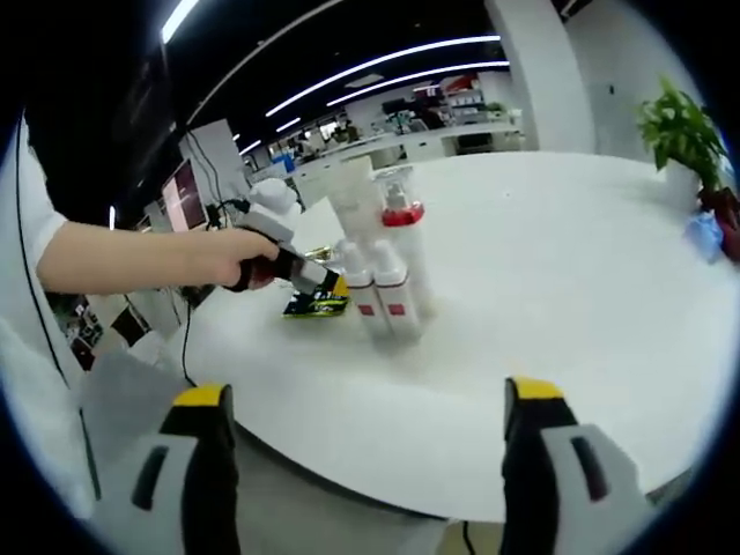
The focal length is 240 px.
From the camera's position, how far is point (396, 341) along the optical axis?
0.263 meters

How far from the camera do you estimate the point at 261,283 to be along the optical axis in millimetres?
295

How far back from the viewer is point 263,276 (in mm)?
290

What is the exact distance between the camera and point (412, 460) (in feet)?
0.491

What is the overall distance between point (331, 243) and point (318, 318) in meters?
0.251

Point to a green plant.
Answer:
(682, 133)

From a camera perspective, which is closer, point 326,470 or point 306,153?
point 326,470

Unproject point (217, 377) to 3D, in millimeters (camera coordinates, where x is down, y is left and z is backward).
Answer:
(154, 228, -294)

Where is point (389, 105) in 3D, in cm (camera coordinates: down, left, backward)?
(-354.7, -44.0, -412.7)

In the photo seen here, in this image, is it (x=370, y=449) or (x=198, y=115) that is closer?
(x=370, y=449)

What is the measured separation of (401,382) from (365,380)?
0.124 ft

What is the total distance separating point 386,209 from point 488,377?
0.616 ft

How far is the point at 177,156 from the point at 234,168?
406.4 centimetres

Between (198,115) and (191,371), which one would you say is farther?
(198,115)

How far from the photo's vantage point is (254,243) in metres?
0.251

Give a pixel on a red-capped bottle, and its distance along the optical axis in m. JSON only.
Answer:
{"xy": [401, 220], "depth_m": 0.219}

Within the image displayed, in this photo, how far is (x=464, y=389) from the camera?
0.619 ft

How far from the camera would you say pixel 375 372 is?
0.776ft

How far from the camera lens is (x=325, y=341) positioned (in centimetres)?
29.8
